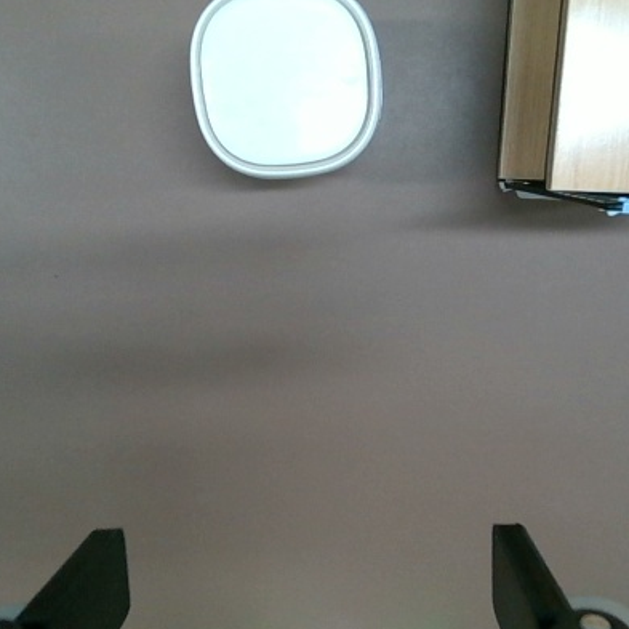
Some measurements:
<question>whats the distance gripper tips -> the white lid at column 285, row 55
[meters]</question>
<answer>It measures 0.353 m.</answer>
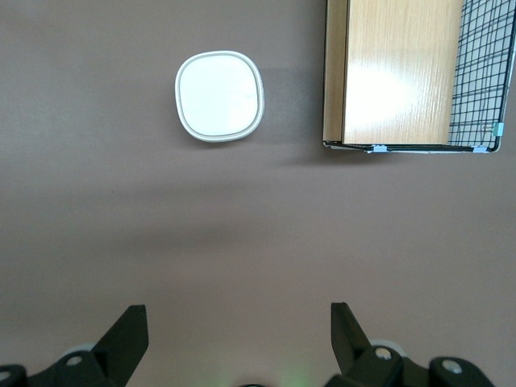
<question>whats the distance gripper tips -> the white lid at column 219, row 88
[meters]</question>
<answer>It measures 0.377 m.</answer>
